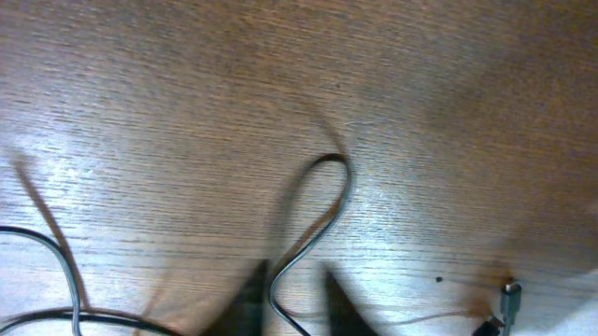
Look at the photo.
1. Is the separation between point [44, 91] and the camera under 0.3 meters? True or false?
True
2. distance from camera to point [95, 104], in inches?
4.4
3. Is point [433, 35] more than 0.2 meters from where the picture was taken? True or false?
False
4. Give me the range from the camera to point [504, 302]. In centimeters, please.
20.7
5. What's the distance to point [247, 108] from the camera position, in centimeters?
11.8
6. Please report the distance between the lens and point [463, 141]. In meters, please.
0.133
